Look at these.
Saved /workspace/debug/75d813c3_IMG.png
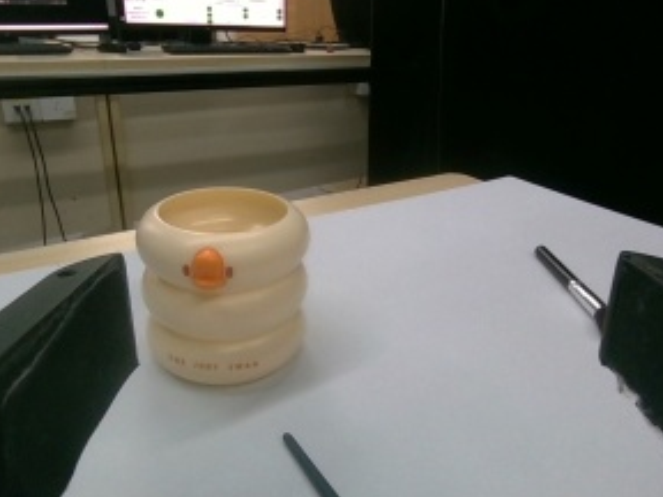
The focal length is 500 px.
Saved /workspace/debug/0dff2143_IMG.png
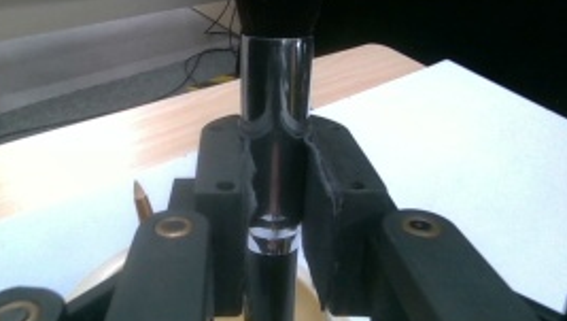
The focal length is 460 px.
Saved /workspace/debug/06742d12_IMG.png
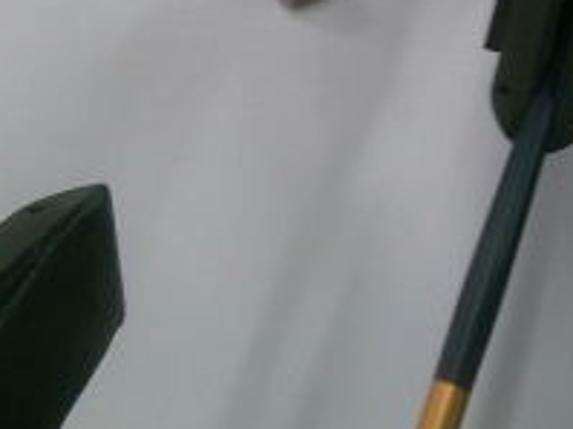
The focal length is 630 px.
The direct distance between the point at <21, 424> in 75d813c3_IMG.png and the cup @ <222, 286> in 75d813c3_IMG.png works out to 0.205 m.
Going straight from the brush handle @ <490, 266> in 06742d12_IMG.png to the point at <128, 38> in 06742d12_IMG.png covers 0.190 m.
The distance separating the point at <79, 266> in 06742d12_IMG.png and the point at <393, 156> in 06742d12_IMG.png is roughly 0.158 m.
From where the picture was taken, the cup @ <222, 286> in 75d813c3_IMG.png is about 0.264 m away.
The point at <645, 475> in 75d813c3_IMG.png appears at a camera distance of 0.262 m.
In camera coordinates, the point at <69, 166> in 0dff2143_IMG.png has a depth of 0.339 m.
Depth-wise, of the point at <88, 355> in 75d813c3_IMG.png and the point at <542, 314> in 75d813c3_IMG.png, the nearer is the point at <88, 355> in 75d813c3_IMG.png.
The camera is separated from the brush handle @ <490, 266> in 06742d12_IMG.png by 0.117 m.
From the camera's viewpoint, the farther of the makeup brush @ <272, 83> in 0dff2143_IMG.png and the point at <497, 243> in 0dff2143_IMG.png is the point at <497, 243> in 0dff2143_IMG.png.
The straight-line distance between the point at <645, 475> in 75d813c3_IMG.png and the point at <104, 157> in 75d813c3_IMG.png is 1.476 m.
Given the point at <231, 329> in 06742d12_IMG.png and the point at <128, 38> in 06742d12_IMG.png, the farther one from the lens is the point at <128, 38> in 06742d12_IMG.png.
